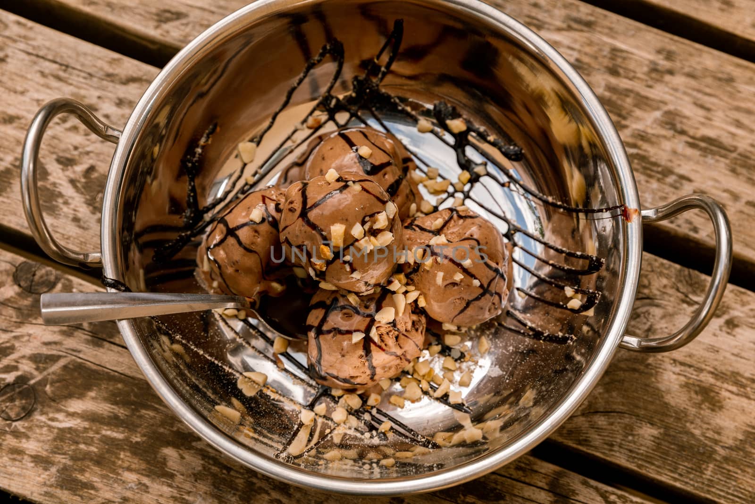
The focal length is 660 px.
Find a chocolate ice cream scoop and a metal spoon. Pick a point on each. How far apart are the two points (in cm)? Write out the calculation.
Chocolate ice cream scoop: pixel (340, 230), depth ≈ 29.8 cm
Metal spoon: pixel (137, 306), depth ≈ 28.5 cm
Gap in the image plane ≈ 9.4 cm
Depth gap = 29.8 - 28.5 = 1.3 cm
Straight-line distance = √(gap in the image plane² + depth gap²) = √(9.4² + 1.3²) = 9.5 cm
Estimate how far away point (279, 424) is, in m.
0.351
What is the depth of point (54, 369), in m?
0.381
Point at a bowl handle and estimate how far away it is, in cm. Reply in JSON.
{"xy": [32, 177], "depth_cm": 29.1}
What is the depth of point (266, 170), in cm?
40.0
